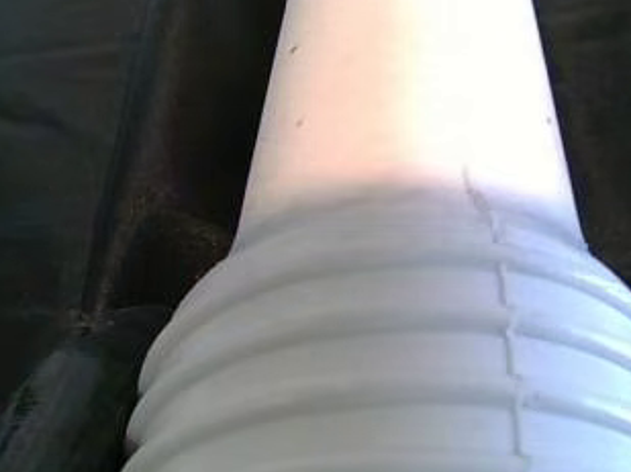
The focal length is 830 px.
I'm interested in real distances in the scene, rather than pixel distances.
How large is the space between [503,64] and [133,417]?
60 millimetres

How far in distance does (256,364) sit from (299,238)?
0.043ft

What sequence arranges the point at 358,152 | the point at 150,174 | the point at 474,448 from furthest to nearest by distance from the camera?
the point at 150,174, the point at 358,152, the point at 474,448

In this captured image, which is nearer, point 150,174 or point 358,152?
point 358,152

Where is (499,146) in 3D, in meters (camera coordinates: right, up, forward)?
(0.019, 0.009, 0.086)

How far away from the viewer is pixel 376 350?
0.204ft

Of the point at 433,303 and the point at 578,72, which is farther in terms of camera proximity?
the point at 578,72

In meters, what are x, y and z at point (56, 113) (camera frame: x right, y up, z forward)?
(-0.050, 0.024, 0.160)

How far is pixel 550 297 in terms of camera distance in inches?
2.58

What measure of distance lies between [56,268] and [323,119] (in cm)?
6.3

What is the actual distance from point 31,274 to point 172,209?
0.089 ft

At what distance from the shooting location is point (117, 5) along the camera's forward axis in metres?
0.183

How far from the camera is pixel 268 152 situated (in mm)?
94

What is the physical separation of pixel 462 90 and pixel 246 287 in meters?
0.036

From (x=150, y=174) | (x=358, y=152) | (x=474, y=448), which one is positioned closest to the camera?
(x=474, y=448)

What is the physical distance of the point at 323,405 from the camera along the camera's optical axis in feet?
0.197

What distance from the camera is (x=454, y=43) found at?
0.320ft

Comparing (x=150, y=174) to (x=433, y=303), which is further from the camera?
(x=150, y=174)

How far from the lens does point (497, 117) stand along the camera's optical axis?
8.9 centimetres

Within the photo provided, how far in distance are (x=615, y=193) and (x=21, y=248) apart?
9.6 centimetres

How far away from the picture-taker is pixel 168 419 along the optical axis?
0.065 meters

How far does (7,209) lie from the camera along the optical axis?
0.144 metres

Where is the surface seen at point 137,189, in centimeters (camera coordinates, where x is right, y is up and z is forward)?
(-2.8, 0.8, 13.2)
